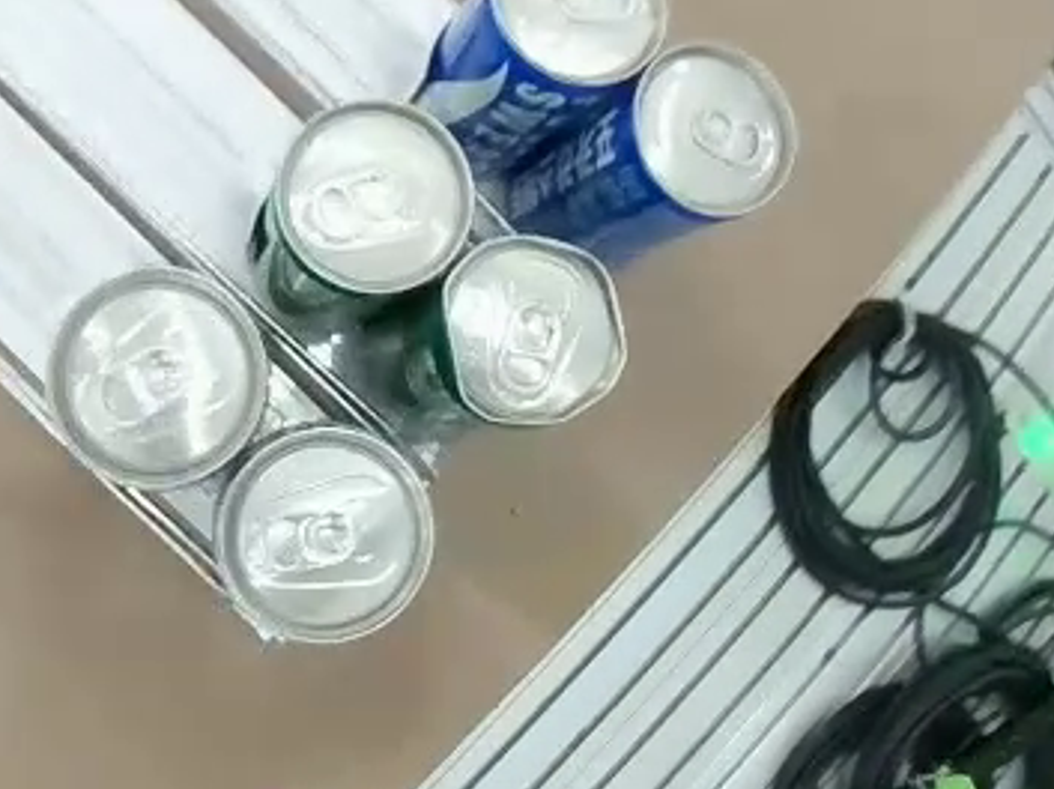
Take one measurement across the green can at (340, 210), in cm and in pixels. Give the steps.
True size ≈ 5.4 cm
Edges: (261, 210), (473, 210)
Size in the image = 473 − 261 = 212 px
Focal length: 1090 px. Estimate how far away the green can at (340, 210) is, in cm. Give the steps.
Depth = focal length × true size ÷ size in the image = 1090 × 5.4 ÷ 212 = 27.8 cm
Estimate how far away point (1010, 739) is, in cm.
61.4
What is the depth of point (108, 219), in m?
0.38
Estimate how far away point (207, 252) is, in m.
0.39
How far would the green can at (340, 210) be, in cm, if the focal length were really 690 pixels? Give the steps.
Depth = focal length × true size ÷ size in the image = 690 × 5.4 ÷ 212 = 17.6 cm
